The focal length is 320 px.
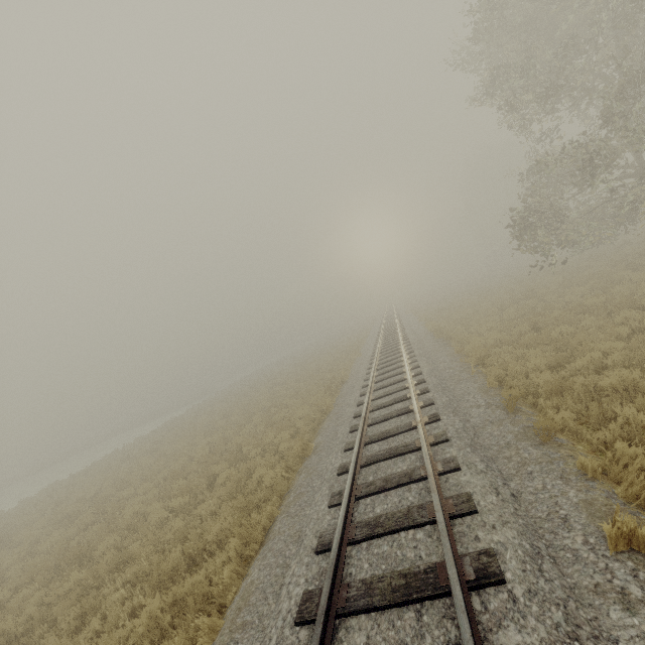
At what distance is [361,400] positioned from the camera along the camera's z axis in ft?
38.0

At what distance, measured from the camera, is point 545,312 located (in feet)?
46.0

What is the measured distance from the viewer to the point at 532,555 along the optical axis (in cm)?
357

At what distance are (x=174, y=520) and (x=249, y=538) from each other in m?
3.79

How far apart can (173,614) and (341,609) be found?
381cm

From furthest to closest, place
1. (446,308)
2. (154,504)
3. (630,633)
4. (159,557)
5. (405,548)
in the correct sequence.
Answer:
(446,308)
(154,504)
(159,557)
(405,548)
(630,633)

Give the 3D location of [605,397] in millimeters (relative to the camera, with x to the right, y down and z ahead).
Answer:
(6043, 1605, 6895)

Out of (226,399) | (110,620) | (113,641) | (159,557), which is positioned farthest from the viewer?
(226,399)

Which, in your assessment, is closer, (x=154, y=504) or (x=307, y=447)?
(x=307, y=447)

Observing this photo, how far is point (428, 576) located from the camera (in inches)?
147

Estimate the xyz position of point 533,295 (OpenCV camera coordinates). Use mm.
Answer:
(11866, -1501, 18125)

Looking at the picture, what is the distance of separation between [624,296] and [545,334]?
2863mm

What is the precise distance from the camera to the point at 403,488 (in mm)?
5641

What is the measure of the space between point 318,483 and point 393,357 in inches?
395

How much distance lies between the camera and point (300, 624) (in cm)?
388

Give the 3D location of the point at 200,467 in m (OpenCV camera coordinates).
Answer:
(-5.21, 6.15, 13.71)

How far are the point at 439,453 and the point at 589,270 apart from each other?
18.4 m

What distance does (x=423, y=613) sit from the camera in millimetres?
3404

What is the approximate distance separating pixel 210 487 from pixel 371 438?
7.10 m

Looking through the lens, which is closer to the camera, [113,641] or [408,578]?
[408,578]

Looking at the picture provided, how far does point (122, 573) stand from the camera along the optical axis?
23.7 feet

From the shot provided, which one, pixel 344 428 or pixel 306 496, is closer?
pixel 306 496

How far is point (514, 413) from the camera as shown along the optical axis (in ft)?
22.7
